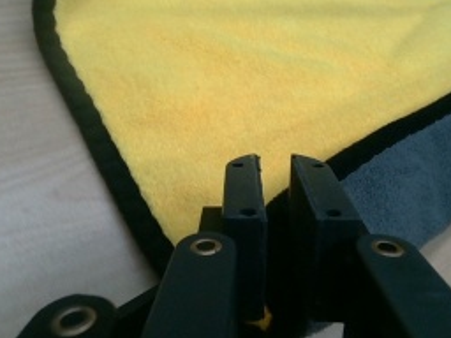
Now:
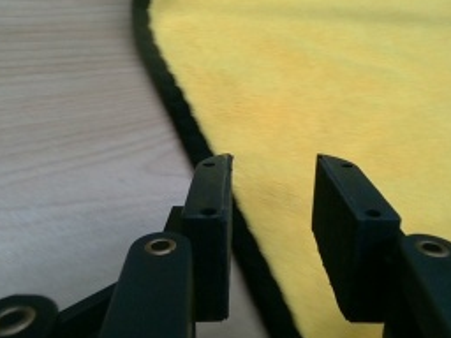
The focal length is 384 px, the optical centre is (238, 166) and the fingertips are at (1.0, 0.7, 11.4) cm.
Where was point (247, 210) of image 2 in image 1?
[162, 216]
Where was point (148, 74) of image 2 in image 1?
[58, 88]
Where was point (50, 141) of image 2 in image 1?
out of view
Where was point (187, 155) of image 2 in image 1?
[100, 175]
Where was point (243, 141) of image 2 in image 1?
[158, 146]
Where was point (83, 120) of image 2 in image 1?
out of view
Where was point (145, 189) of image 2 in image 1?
[53, 217]
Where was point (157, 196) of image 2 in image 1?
[68, 224]
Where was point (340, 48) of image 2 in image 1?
[269, 41]
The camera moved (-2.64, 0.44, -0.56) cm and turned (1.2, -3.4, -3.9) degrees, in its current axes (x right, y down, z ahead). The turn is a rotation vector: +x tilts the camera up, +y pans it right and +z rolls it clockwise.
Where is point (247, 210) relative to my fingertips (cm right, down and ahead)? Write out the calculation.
Same point in image 1: (162, 216)
Lens distortion: small
Corrected for the turn = (162, 216) rotated by (-1.2, 3.4, 3.9) degrees = (182, 219)
Shift in x = 182 − 247 = -65 px
Pixels from centre = 182 − 238 = -56 px
Depth = (focal length × move right − pixels from centre × move ahead) ÷ shift = (384 × (-2.64) − (-56) × (-0.56)) ÷ (-65) = (-1013.76 − 31.36) ÷ (-65) = -1045.12 ÷ (-65) = 16.1 cm
Right of the camera = (x − centre x) × depth ÷ focal length = (247 − 238) × 16.1 ÷ 384 = 0.4 cm
Down from the camera = (y − centre y) × depth ÷ focal length = (210 − 166) × 16.1 ÷ 384 = 1.8 cm
Offset = (right, down, depth) − fingertips = (0.4, 1.8, 16.1) − (1.0, 0.7, 11.4) = (-0.6, 1.1, 4.7) cm
Would the fingertips close on that exact spot? no
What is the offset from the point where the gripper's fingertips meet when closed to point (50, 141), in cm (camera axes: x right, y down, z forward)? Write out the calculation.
Same point in image 1: out of view, so can't triangulate
Depth ≈ 14.3 cm
Right of the camera = (x − centre x) × depth ÷ focal length = (50 − 238) × 14.3 ÷ 384 = -7.0 cm
Down from the camera = (y − centre y) × depth ÷ focal length = (141 − 166) × 14.3 ÷ 384 = -0.9 cm
Offset = (right, down, depth) − fingertips = (-7.0, -0.9, 14.3) − (1.0, 0.7, 11.4) = (-8.0, -1.6, 2.9) cm
Would the fingertips close on that exact spot? no
